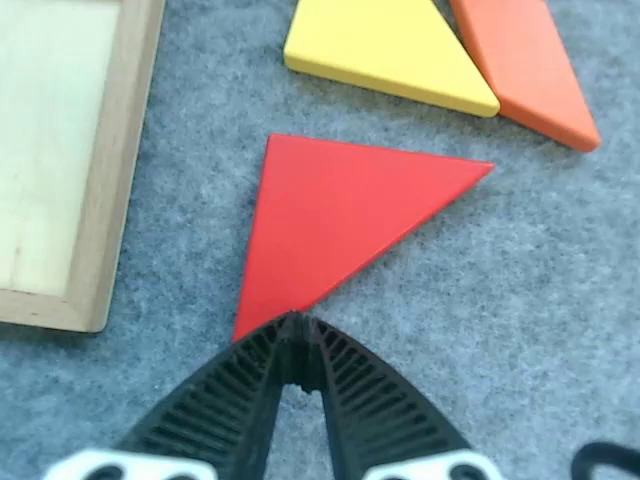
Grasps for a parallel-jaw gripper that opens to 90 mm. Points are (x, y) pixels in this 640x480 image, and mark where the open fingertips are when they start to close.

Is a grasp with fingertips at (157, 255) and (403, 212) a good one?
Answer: No

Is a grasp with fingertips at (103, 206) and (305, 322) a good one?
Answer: No

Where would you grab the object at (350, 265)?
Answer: [[221, 171], [428, 280]]

